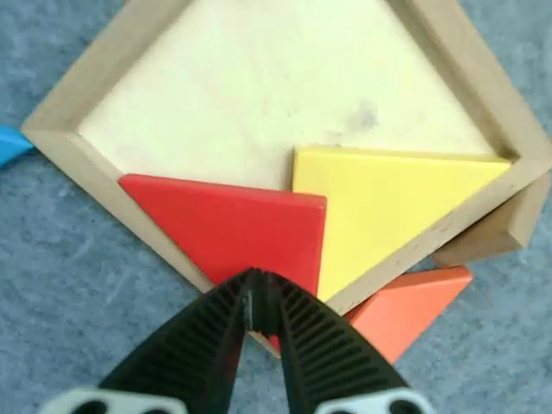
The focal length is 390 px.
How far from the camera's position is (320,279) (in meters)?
0.137

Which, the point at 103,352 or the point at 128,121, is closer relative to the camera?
the point at 128,121

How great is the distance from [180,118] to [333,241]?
0.209 feet

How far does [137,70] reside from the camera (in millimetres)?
117

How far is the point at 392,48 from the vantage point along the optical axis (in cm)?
11.7

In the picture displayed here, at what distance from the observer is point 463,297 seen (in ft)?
0.488

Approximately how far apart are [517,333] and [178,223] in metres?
0.137

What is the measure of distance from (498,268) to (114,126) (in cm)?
14.2

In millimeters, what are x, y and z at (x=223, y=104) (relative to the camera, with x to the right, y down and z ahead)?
(-20, -32, 122)

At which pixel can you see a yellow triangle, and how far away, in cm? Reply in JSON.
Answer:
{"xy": [379, 194], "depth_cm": 12.5}

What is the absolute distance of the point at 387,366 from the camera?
8.5cm

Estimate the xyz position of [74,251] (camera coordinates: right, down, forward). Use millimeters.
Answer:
(-77, 16, 143)

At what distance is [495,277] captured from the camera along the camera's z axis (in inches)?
5.72

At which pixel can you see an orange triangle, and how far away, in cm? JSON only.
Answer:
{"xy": [404, 307], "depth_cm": 14.1}

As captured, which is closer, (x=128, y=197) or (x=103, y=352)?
(x=128, y=197)

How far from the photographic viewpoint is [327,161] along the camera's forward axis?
0.399ft

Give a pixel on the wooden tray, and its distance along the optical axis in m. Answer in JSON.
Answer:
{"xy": [86, 72], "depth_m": 0.113}

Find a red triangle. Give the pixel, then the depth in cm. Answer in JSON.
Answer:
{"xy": [228, 228], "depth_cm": 12.3}

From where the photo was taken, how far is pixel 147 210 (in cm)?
12.7

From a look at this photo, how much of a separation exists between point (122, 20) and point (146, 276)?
87 mm
